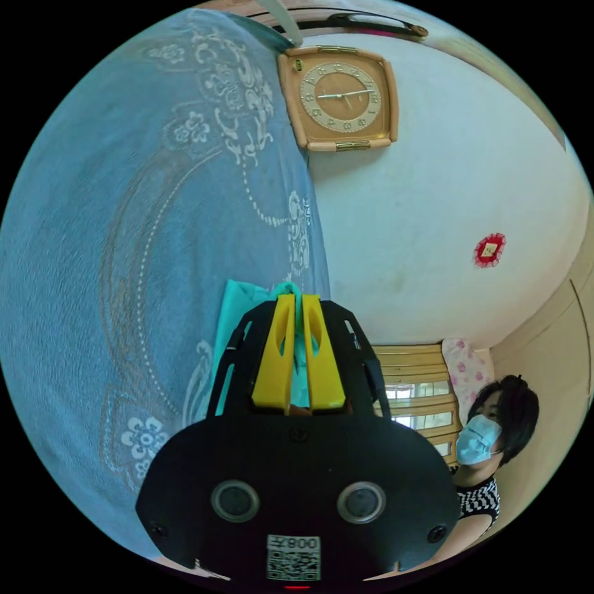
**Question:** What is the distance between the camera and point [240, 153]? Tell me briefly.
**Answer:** 19.6 centimeters.

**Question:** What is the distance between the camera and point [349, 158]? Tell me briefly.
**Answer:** 59.4 centimeters.

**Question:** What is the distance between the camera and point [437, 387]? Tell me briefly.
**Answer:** 157.5 centimeters.

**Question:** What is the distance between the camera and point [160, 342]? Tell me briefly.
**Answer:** 10.6 centimeters.

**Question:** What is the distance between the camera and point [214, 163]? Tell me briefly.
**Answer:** 15.4 centimeters.

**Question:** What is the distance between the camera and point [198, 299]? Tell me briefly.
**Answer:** 15.0 centimeters.

